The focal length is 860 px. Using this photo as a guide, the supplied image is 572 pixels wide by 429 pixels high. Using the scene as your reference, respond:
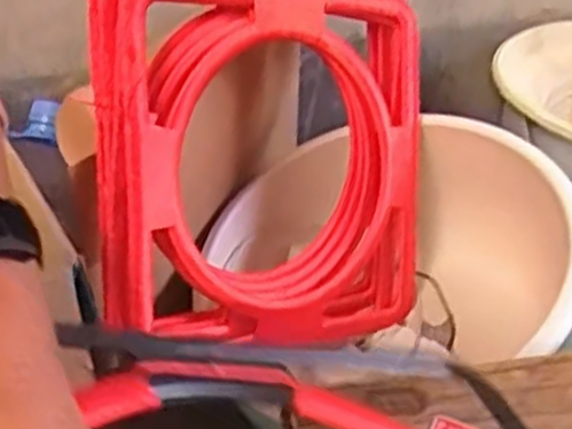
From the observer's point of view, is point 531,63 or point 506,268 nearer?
point 506,268

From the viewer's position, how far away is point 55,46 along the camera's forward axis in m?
0.905

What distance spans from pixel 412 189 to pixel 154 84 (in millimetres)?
340

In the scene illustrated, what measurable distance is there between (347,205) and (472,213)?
5.82 inches

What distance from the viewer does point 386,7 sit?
0.930 metres

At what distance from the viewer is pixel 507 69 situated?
3.807 ft

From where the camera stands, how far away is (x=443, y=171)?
0.992 meters

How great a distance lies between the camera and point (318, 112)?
122.8 cm

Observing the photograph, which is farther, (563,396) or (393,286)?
(393,286)

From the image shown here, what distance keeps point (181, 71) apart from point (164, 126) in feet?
0.185

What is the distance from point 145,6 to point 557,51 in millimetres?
662

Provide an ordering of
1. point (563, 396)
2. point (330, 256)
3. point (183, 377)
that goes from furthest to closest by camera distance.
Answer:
1. point (330, 256)
2. point (563, 396)
3. point (183, 377)

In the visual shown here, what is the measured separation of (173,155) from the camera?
0.753 meters

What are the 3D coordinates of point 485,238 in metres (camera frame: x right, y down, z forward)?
(0.221, 0.026, 0.987)

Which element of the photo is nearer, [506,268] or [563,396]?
[563,396]

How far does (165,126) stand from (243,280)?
7.29 inches

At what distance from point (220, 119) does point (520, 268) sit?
1.196ft

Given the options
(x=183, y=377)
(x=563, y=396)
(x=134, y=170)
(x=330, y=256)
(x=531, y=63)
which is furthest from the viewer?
(x=531, y=63)

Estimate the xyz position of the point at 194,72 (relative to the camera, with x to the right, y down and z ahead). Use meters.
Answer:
(-0.083, -0.127, 0.769)

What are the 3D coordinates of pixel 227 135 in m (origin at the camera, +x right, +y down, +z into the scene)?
(-0.066, -0.089, 0.967)

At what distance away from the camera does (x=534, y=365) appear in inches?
26.10

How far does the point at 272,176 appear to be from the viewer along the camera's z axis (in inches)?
39.84

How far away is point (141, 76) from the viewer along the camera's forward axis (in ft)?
2.353
